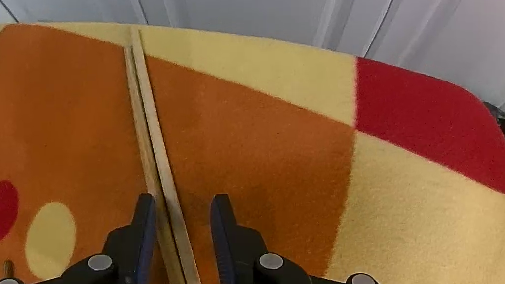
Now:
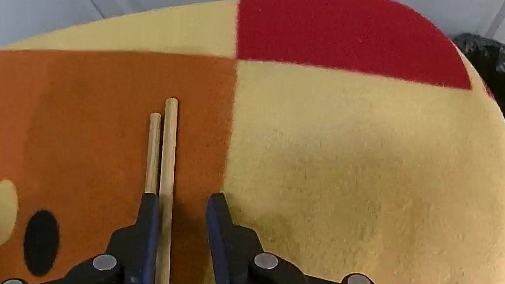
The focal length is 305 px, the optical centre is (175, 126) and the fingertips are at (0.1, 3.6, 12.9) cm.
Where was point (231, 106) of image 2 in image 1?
[344, 179]
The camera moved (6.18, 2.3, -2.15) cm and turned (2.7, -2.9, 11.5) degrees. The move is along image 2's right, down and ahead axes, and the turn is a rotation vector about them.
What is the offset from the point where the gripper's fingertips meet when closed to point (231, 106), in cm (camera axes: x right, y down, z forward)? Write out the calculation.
Same point in image 1: (344, 179)
Lens distortion: too large to triangulate
Estimated depth ≈ 14.1 cm
Right of the camera = (x − centre x) × depth / focal length = (231 − 175) × 14.1 / 305 = 2.6 cm
Down from the camera = (y − centre y) × depth / focal length = (106 − 126) × 14.1 / 305 = -0.9 cm
From the fingertips = (right, down, depth) − fingertips = (2.6, -0.9, 14.1) − (0.1, 3.6, 12.9) = (2.5, -4.5, 1.2) cm
Between the fingers? no
